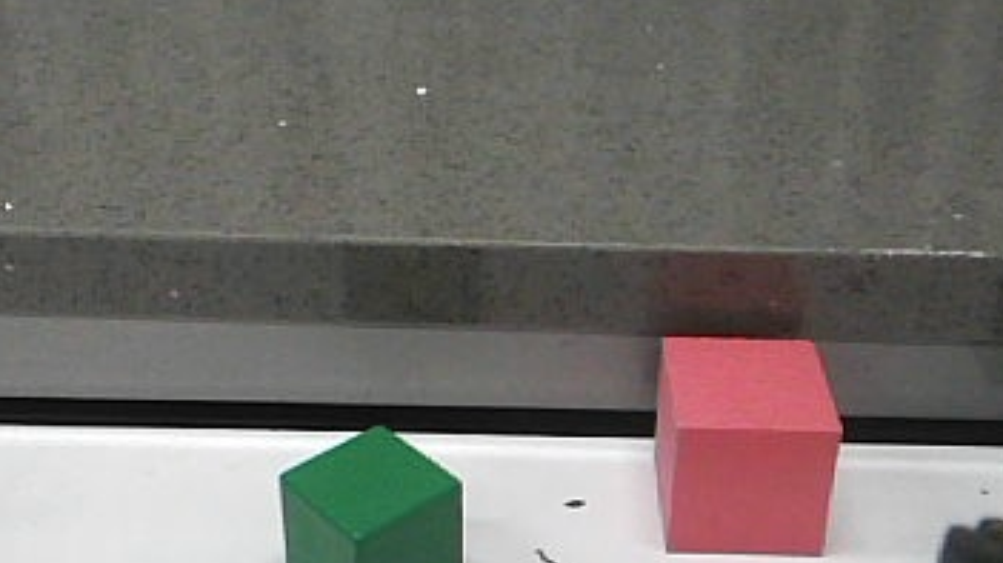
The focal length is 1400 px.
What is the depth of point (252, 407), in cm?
60.9
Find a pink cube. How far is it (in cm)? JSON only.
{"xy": [750, 427], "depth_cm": 50.3}
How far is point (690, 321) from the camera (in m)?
0.567
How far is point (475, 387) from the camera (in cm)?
59.3
